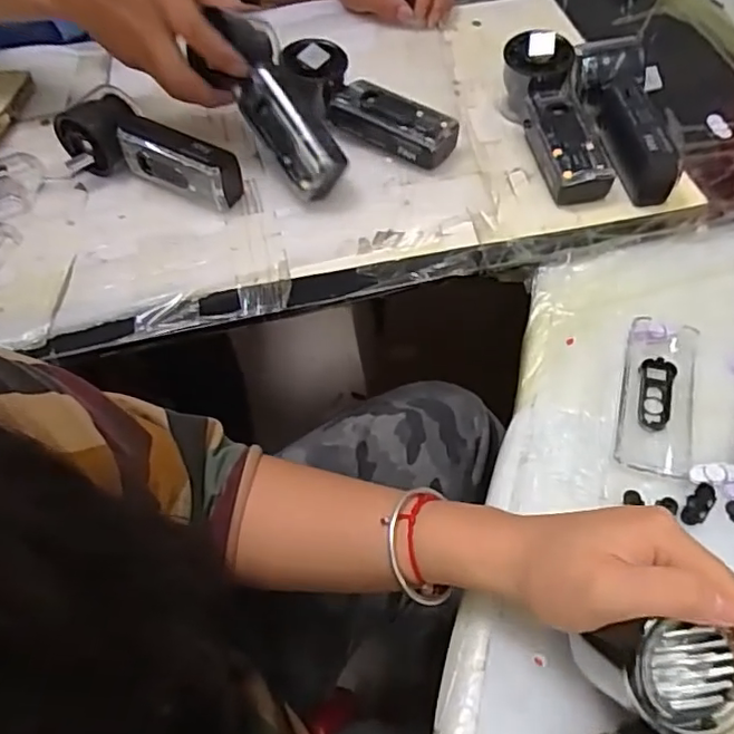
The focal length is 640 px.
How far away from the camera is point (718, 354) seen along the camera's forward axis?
1.418 feet

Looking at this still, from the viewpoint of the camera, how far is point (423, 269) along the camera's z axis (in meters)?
0.477

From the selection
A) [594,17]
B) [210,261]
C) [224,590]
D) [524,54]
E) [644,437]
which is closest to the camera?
[224,590]

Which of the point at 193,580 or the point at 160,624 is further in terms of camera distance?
the point at 193,580

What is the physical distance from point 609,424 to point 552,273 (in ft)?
0.421

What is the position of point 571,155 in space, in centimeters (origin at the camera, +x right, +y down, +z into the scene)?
(15.9, -16.5, 50.2)

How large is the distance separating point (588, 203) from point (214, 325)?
0.998ft

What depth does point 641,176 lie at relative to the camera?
1.654 feet

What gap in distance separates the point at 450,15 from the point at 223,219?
1.247ft

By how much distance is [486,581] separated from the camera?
31.2cm

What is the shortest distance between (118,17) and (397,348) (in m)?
0.680

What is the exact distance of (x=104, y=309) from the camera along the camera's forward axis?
46.4 cm

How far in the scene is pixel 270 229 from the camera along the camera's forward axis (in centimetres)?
50.6

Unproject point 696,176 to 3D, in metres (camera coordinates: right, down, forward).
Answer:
(0.268, -0.155, 0.525)

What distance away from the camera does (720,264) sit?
473 mm

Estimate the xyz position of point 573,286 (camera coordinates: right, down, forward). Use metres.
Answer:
(0.151, -0.059, 0.469)

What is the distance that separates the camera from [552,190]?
0.498 meters

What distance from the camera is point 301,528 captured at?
13.99 inches

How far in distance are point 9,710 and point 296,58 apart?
0.507m

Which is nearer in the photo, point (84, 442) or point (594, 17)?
point (84, 442)

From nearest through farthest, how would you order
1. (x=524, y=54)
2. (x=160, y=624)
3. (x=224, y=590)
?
(x=160, y=624), (x=224, y=590), (x=524, y=54)

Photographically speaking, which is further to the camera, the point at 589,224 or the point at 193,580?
the point at 589,224

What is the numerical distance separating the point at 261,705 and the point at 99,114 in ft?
1.572
